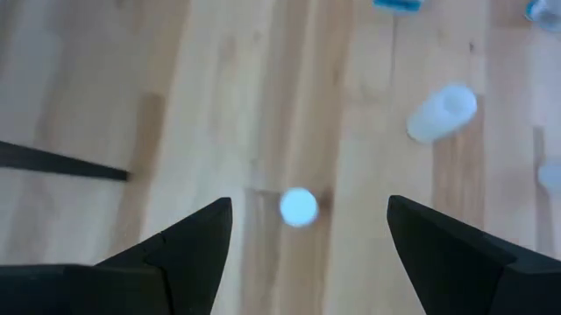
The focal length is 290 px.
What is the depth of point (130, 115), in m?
0.288
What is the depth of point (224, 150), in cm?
27.6
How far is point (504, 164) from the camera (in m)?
0.259
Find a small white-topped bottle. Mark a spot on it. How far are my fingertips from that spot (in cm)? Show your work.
Where the fingertips would meet: pixel (309, 210), depth ≈ 11.0 cm
Small white-topped bottle: pixel (299, 207), depth ≈ 20.1 cm
Forward = object depth - fingertip depth = 20.1 - 11.0 = 9.1 cm
Right of the fingertips ≈ 0.1 cm
Down from the fingertips ≈ 1.4 cm
Straight-line distance = √(forward² + right² + down²) = √(9.1² + 0.1² + 1.4²) = 9.2 cm
